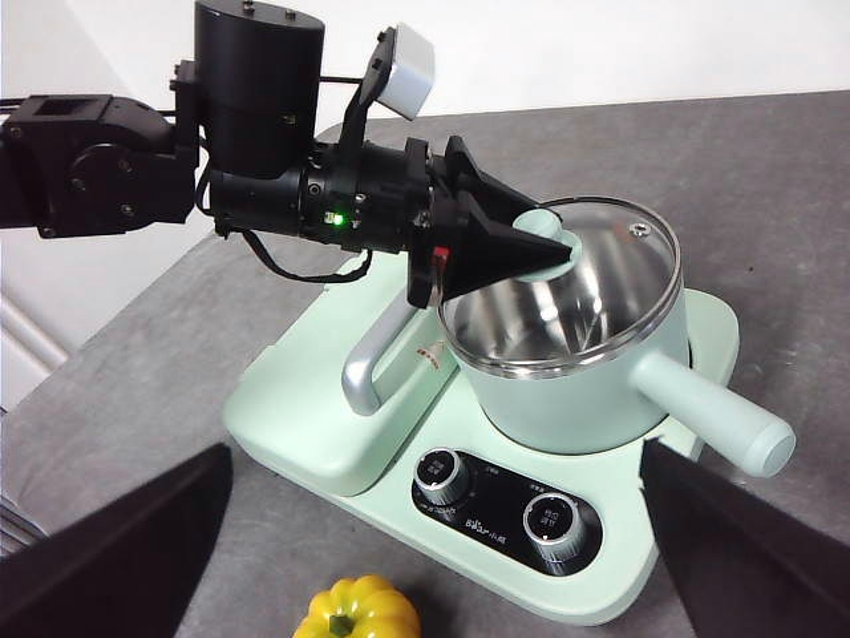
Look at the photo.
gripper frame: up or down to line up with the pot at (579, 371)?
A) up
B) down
B)
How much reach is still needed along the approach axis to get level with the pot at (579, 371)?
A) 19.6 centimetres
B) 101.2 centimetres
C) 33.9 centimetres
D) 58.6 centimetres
A)
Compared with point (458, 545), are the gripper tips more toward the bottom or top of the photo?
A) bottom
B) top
B)
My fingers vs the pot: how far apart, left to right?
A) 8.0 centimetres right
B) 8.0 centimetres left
A)
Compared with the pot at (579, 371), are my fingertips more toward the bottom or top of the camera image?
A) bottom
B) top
A)
